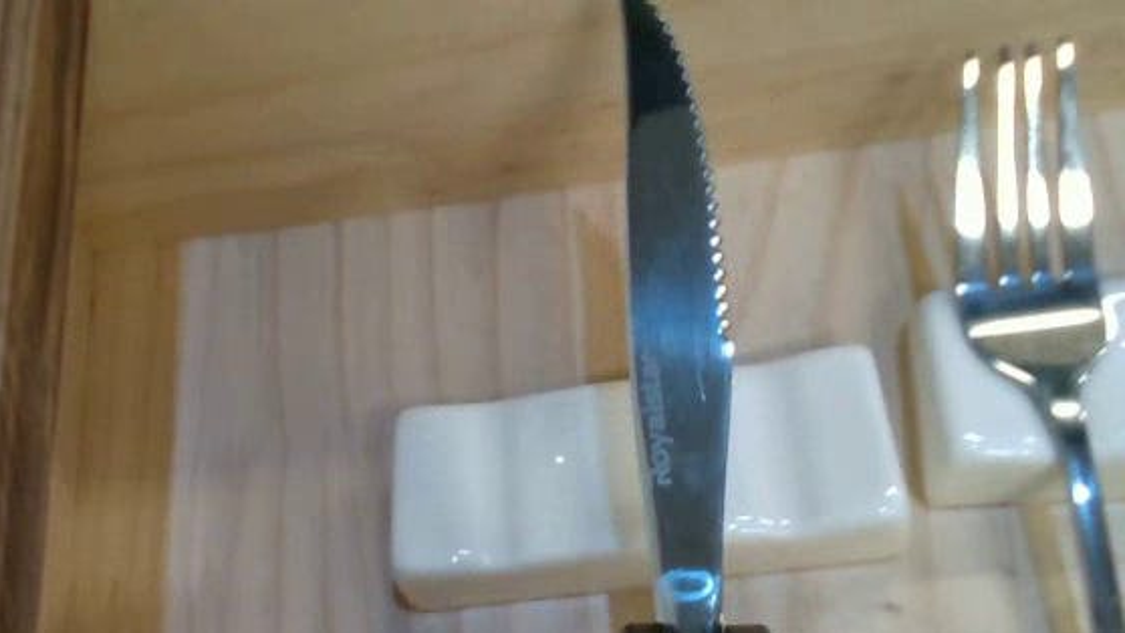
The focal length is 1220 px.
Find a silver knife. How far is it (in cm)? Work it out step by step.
Location: (672, 343)
Opposite edges: (634, 386), (731, 381)
Span in the image = sqrt((731 - 634)^2 + (386 - 381)^2) = 97 px
Real span ≈ 1.4 cm
Distance from the camera = focal length * real span / span in the image = 1220 * 1.4 / 97 = 17.6 cm
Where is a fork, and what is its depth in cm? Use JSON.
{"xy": [1029, 224], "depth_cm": 24.7}
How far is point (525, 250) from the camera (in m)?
0.30
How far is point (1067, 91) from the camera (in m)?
0.25
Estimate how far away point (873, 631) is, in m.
0.25
